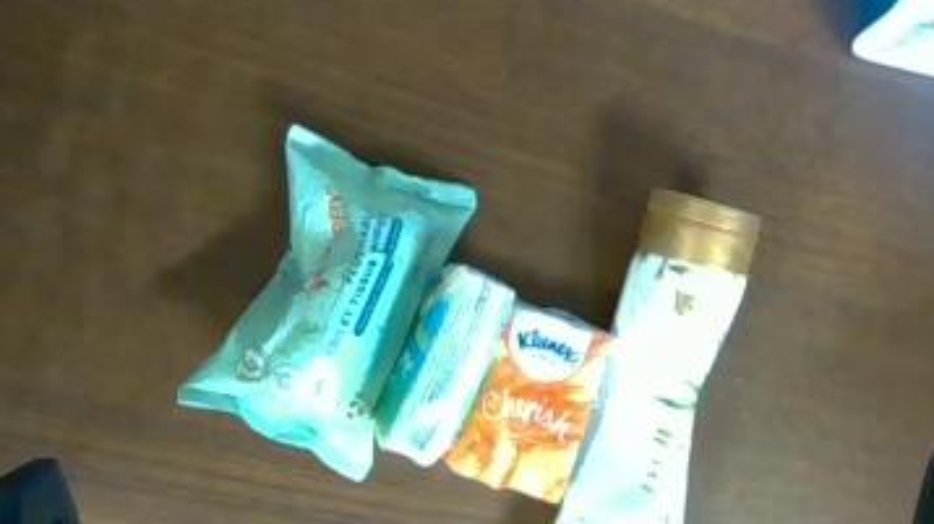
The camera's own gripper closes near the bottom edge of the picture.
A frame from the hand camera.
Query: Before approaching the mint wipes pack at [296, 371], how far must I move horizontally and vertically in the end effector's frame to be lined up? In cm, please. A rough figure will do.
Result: Left: 8 cm, then down: 13 cm
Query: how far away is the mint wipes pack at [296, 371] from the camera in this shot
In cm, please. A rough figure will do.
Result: About 32 cm
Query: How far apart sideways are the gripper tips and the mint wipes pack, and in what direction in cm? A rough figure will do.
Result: Left: 8 cm
